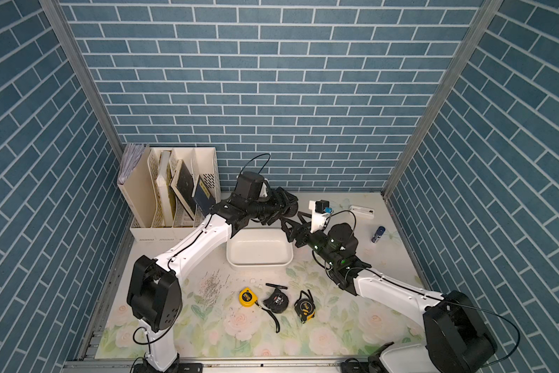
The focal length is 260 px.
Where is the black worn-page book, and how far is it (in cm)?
(181, 185), 100.4 cm
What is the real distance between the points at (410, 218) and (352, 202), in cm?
25.0
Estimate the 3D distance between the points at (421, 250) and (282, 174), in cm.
65.1
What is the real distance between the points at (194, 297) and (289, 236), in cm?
41.8
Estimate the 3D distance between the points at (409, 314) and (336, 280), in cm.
18.2
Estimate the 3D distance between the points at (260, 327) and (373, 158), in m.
0.84
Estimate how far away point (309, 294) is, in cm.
91.6
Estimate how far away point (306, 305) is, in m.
0.86
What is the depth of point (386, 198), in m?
1.28
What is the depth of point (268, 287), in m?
0.94
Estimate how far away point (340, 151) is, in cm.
109.0
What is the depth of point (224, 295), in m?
0.92
